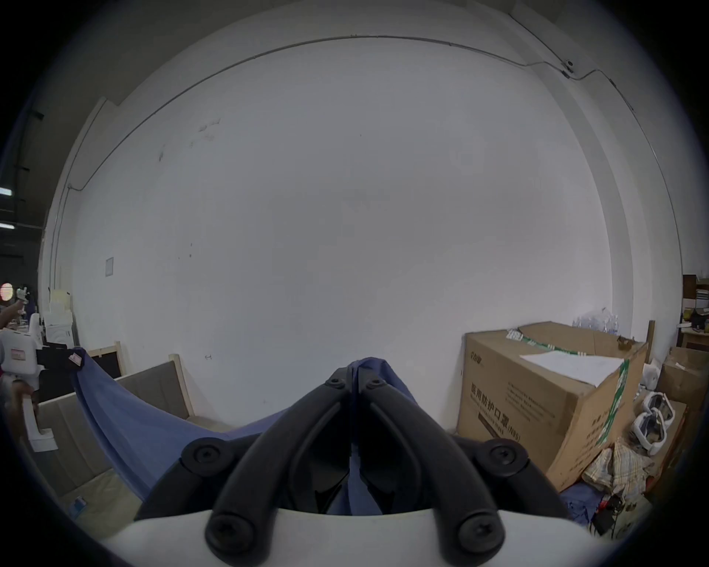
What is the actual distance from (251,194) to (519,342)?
4.330 ft

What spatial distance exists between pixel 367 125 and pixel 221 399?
5.340ft

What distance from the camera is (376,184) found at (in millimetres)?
847

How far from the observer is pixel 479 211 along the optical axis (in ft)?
2.650

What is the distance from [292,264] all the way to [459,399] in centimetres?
98.6

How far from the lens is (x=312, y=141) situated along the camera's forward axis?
87.3 centimetres

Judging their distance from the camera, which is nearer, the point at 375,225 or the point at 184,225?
the point at 375,225

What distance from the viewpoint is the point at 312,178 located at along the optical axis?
86.9 centimetres

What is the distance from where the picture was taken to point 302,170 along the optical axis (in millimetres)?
874

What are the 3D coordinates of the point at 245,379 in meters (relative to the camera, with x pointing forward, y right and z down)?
(0.884, -0.541, 0.470)

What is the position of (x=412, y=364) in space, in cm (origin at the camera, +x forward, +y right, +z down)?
(83.3, 24.8, 34.3)

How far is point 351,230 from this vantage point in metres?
0.855

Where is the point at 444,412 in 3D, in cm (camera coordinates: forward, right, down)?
(81.7, 42.7, 60.6)

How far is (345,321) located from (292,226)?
0.471 meters

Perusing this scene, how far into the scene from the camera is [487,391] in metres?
0.583

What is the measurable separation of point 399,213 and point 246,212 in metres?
0.713

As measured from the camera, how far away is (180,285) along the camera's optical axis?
36.10 inches

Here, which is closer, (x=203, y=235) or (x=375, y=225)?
(x=375, y=225)

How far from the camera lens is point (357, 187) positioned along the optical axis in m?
0.853

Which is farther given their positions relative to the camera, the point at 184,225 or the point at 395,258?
the point at 184,225

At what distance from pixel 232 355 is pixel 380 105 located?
1498mm
